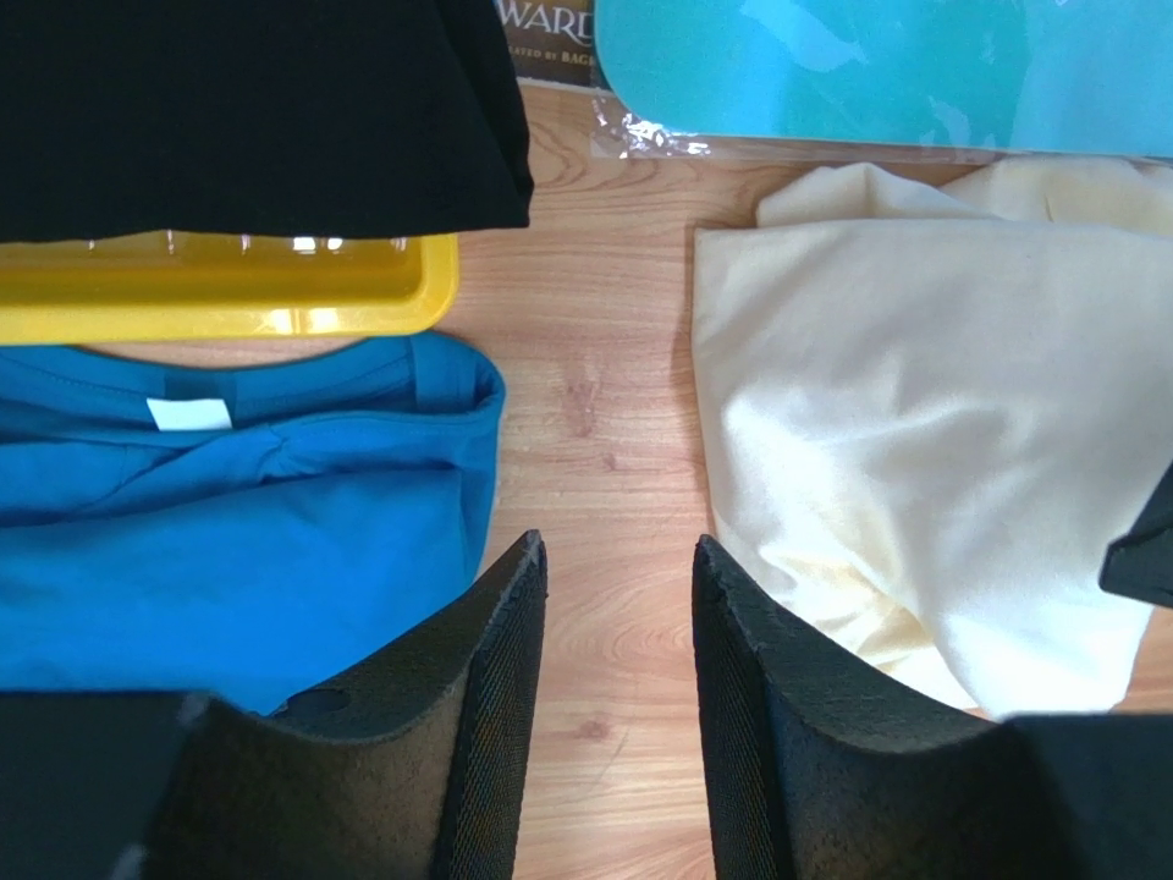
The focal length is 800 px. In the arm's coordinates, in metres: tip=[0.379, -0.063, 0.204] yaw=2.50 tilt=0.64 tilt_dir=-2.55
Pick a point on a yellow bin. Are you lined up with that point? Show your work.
Yellow bin: pixel (157, 285)
Where the gripper would land if lowered vertically: (510, 366)
Offset right in the picture: about -0.116 m
Offset up in the picture: about 0.040 m
Picture right, in the arm's axes = (cos(yaw), sin(yaw)) = (cos(2.50), sin(2.50)) = (-0.801, 0.598)
Picture up, in the arm's axes = (-sin(yaw), cos(yaw)) = (-0.598, -0.801)
Move = offset right * picture right + offset up * picture up = -0.116 * (-0.801, 0.598) + 0.040 * (-0.598, -0.801) = (0.069, -0.101) m
Target = tip + move = (0.379, -0.063) + (0.069, -0.101) = (0.448, -0.164) m
Length of the move = sqrt(0.069^2 + (-0.101)^2) = 0.122 m
Lined up (within 0.02 m)? 0.122 >= 0.02, so no
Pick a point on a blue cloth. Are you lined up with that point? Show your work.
Blue cloth: pixel (136, 557)
Where the gripper would land if lowered vertically: (510, 366)
Offset right in the picture: about -0.141 m
Offset up in the picture: about -0.059 m
Picture right, in the arm's axes = (cos(yaw), sin(yaw)) = (cos(2.50), sin(2.50)) = (-0.801, 0.598)
Picture up, in the arm's axes = (-sin(yaw), cos(yaw)) = (-0.598, -0.801)
Move = offset right * picture right + offset up * picture up = -0.141 * (-0.801, 0.598) + (-0.059) * (-0.598, -0.801) = (0.148, -0.037) m
Target = tip + move = (0.379, -0.063) + (0.148, -0.037) = (0.527, -0.100) m
Length of the move = sqrt(0.148^2 + (-0.037)^2) = 0.153 m
Lined up (within 0.02 m)? 0.153 >= 0.02, so no
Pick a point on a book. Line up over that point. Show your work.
Book: pixel (543, 47)
Where the gripper would land if lowered vertically: (510, 366)
Offset right in the picture: about 0.012 m
Offset up in the picture: about 0.119 m
Picture right, in the arm's axes = (cos(yaw), sin(yaw)) = (cos(2.50), sin(2.50)) = (-0.801, 0.598)
Picture up, in the arm's axes = (-sin(yaw), cos(yaw)) = (-0.598, -0.801)
Move = offset right * picture right + offset up * picture up = 0.012 * (-0.801, 0.598) + 0.119 * (-0.598, -0.801) = (-0.081, -0.088) m
Target = tip + move = (0.379, -0.063) + (-0.081, -0.088) = (0.298, -0.151) m
Length of the move = sqrt((-0.081)^2 + (-0.088)^2) = 0.120 m
Lined up before the move (within 0.02 m)? 0.120 >= 0.02, so no
